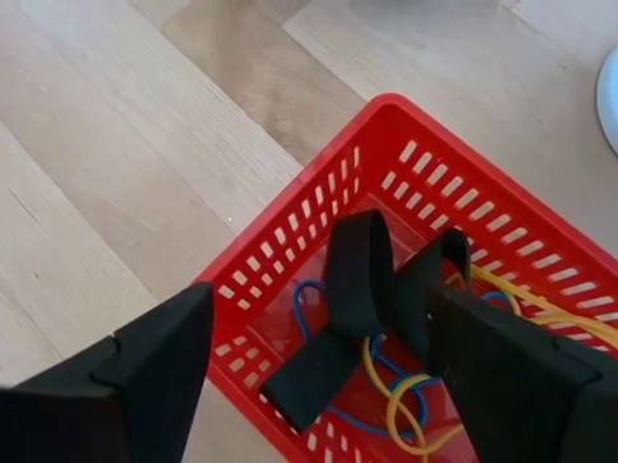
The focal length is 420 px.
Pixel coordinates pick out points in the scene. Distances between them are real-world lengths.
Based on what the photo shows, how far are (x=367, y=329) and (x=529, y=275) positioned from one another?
69mm

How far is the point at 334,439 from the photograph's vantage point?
15.5cm

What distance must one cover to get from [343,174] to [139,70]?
0.131 metres

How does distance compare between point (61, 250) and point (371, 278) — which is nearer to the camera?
point (371, 278)

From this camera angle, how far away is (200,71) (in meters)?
0.215

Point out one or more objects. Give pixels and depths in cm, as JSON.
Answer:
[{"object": "red basket", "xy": [299, 205], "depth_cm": 14.7}]

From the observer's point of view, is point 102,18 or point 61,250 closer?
point 61,250

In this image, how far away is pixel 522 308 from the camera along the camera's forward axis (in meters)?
0.178

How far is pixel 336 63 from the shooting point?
0.218 m

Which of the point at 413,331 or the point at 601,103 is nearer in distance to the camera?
the point at 413,331

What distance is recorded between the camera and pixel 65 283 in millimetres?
188

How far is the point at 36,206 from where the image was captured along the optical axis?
0.196 metres

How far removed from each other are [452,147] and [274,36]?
12.6cm

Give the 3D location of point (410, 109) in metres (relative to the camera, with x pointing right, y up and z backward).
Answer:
(0.035, 0.042, -0.147)

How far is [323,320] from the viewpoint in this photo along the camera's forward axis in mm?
185

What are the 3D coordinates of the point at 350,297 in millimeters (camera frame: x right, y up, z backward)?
(15, -24, -156)

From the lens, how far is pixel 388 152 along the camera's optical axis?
16.9 centimetres

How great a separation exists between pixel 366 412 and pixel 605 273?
0.102m
